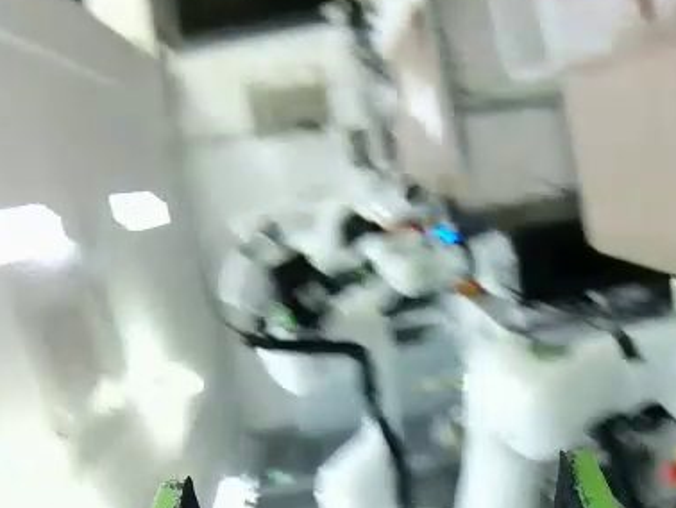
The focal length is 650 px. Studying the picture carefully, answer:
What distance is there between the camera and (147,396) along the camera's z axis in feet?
12.289

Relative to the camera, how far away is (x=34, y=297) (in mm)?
2662

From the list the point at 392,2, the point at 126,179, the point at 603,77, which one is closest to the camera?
the point at 603,77

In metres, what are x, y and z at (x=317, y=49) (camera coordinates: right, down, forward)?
(-0.180, -1.763, 5.409)

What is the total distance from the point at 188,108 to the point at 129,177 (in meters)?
1.530

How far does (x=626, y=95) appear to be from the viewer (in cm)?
78.3

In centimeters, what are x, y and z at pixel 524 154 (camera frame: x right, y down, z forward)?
(79.2, -43.5, 268.6)

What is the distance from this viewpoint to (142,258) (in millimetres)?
4138

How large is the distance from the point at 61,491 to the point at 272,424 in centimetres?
391.9

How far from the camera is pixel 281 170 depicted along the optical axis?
565.0 cm

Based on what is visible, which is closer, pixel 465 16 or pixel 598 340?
pixel 598 340

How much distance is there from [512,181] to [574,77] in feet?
5.989

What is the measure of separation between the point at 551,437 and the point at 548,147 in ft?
6.966

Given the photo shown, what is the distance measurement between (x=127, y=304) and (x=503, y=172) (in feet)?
7.578

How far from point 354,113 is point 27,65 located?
3114 mm

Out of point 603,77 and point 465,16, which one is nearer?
point 603,77

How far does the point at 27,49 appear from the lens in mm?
2950

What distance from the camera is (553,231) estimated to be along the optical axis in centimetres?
196.6

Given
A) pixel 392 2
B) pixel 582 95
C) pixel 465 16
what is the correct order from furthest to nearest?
1. pixel 465 16
2. pixel 392 2
3. pixel 582 95

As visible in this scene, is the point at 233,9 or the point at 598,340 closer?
the point at 598,340

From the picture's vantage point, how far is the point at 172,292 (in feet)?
15.272

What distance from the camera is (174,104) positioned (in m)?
5.506

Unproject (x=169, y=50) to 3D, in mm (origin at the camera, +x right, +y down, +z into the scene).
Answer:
(-1467, -1795, 5390)
